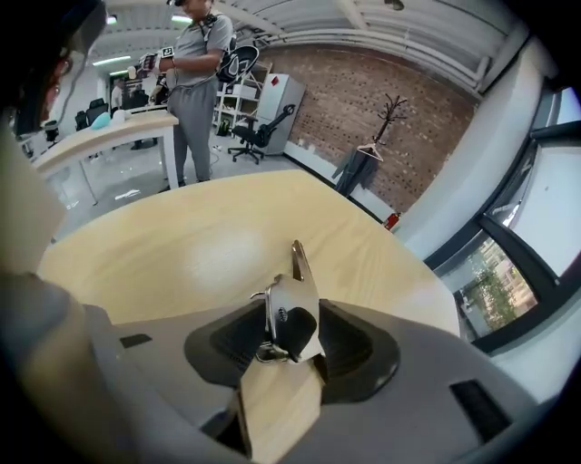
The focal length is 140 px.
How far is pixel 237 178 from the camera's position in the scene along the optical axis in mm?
263

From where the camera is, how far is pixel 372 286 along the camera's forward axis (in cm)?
17.4

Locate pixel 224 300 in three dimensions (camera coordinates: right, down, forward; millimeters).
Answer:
(-57, 59, 105)

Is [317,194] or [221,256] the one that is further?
[317,194]

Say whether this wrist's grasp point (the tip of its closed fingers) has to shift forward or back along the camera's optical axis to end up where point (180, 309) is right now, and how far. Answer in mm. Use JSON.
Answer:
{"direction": "back", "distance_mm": 20}

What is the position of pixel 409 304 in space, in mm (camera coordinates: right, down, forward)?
(197, 119, 170)

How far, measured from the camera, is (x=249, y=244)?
0.16 meters

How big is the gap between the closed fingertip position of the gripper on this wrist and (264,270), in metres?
0.04

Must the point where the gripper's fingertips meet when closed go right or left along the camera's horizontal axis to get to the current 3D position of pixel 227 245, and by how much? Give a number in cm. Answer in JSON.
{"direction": "left", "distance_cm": 6.6}

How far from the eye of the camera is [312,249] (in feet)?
0.62

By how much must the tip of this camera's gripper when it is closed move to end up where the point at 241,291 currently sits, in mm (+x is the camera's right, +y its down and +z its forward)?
(-39, 3, 13)

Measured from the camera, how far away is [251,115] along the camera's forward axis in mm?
2684

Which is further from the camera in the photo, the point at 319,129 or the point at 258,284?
the point at 319,129

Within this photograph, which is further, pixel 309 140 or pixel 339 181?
pixel 309 140

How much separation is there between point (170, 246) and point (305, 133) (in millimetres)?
3051

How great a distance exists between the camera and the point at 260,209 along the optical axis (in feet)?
0.70

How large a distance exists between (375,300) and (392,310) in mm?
35

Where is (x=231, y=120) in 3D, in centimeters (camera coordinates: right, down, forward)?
(-149.4, -280.5, 269.1)

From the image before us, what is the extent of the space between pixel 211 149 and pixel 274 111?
4.367 ft

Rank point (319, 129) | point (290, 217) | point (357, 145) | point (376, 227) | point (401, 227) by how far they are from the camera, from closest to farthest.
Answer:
point (290, 217) → point (376, 227) → point (401, 227) → point (357, 145) → point (319, 129)

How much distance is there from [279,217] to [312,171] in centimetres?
272.7

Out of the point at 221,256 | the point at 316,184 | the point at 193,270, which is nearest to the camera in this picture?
the point at 193,270

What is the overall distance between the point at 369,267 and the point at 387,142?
2426 mm

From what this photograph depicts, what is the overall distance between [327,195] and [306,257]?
0.22m

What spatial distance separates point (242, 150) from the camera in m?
2.09

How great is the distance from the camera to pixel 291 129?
2.52 meters

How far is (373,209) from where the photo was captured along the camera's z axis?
2152 millimetres
